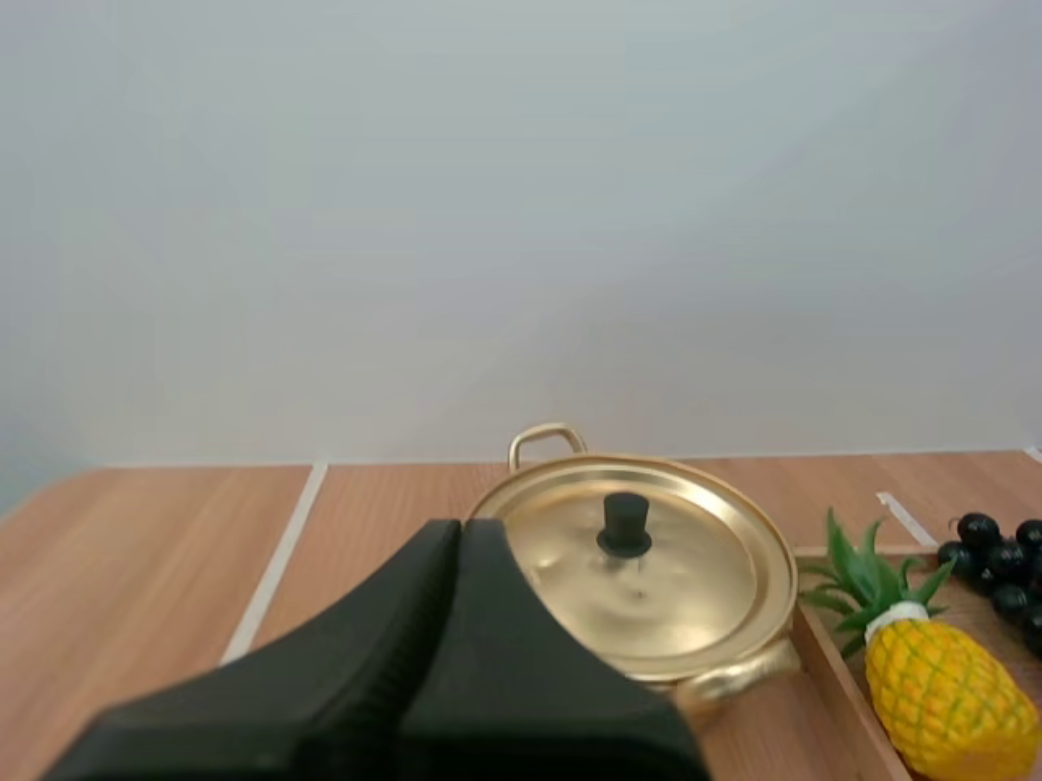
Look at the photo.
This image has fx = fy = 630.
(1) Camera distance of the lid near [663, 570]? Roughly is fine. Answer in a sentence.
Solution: Along the camera's viewing axis, the lid near [663, 570] is 31 cm out.
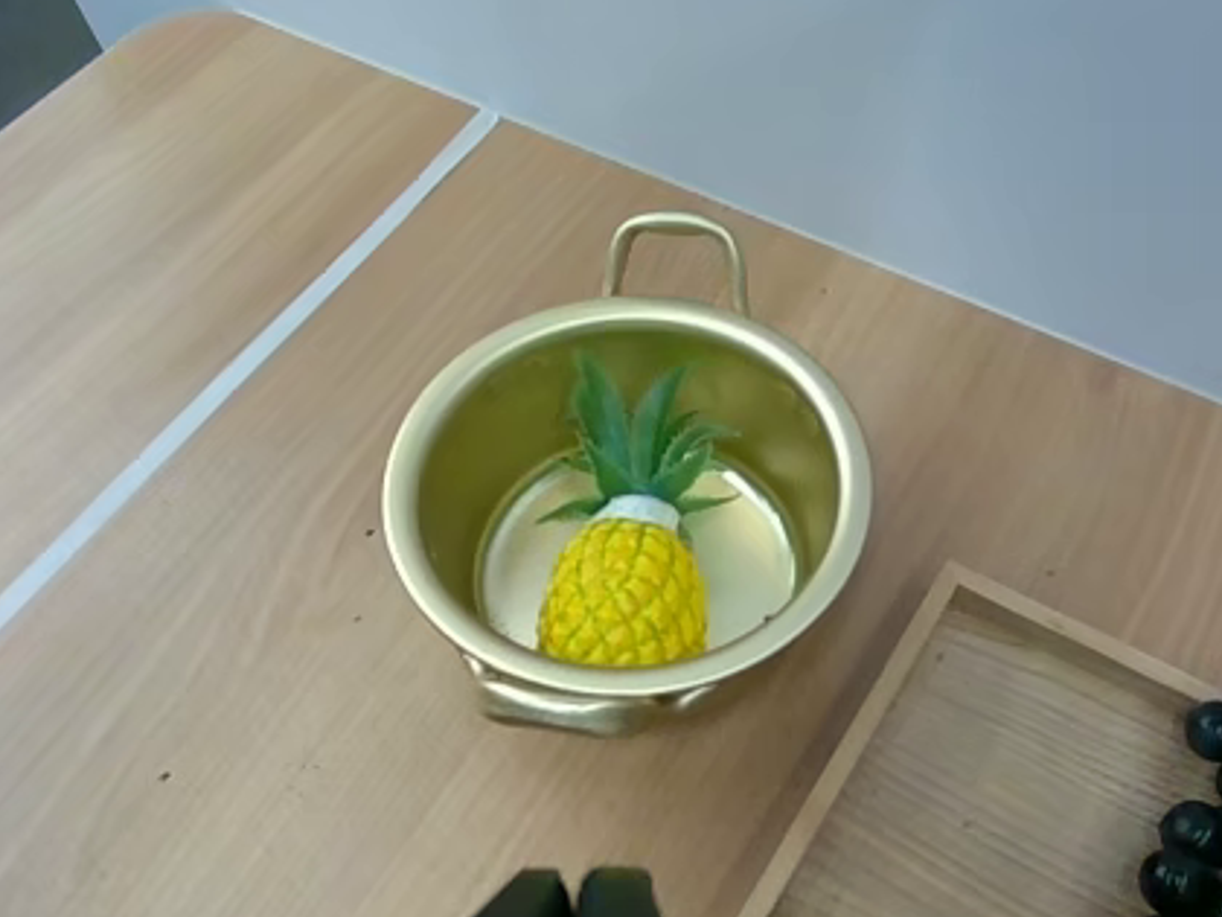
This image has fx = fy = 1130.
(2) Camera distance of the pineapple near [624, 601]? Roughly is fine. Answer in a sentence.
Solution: Along the camera's viewing axis, the pineapple near [624, 601] is 38 cm out.
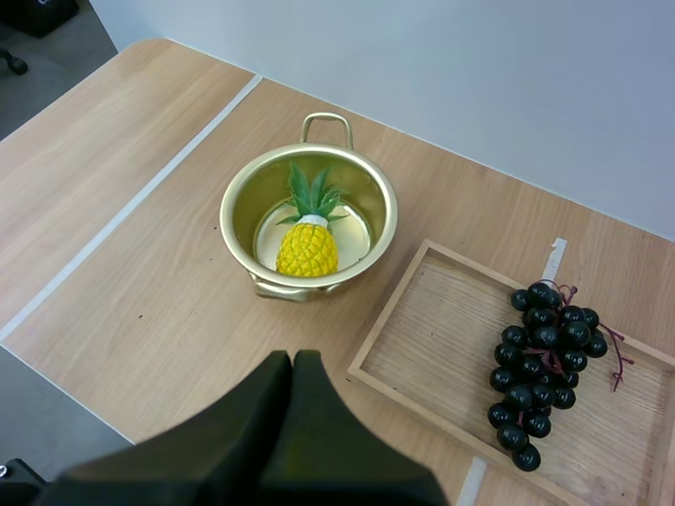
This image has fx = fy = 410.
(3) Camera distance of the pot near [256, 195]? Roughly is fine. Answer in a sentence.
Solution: Along the camera's viewing axis, the pot near [256, 195] is 43 cm out.
